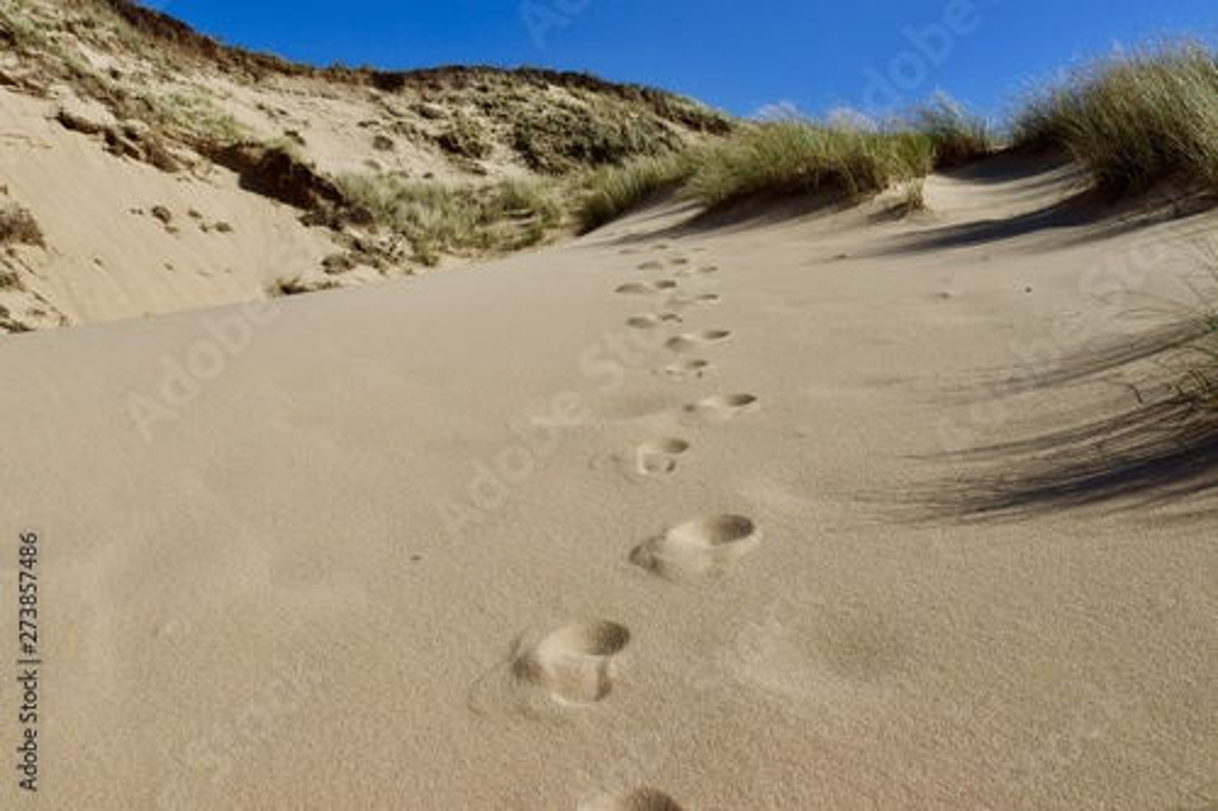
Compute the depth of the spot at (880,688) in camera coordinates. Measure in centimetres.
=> 275
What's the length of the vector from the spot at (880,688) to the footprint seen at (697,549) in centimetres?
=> 81
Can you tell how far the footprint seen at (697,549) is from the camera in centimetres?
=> 345
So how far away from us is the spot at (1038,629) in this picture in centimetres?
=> 286
